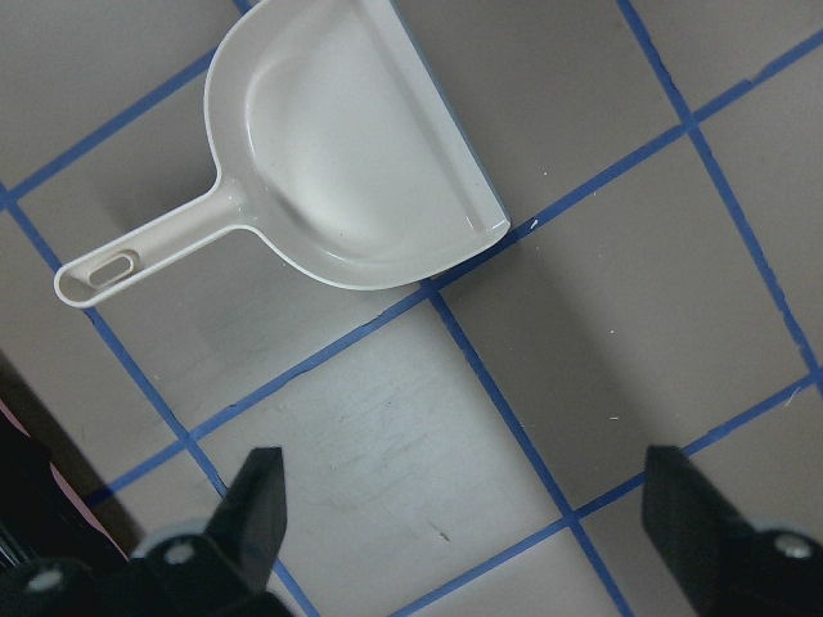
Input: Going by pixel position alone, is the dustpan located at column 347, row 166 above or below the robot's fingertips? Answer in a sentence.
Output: The dustpan located at column 347, row 166 appears above the robot's fingertips in the shot.
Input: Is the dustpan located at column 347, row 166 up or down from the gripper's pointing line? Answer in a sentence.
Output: In the gripper's frame, pointing straight at the dustpan located at column 347, row 166 requires the gripper to move up.
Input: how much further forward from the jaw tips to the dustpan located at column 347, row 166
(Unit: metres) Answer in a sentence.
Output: Along where the gripper points, the separation between its tips and the dustpan located at column 347, row 166 is 0.326 m.
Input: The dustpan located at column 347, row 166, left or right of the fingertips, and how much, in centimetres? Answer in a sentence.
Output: In the left-right direction, the dustpan located at column 347, row 166 is displaced from the claw by 7.6 cm left.
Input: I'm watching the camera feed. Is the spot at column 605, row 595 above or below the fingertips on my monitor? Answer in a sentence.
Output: In the picture, the spot at column 605, row 595 is below the fingertips.
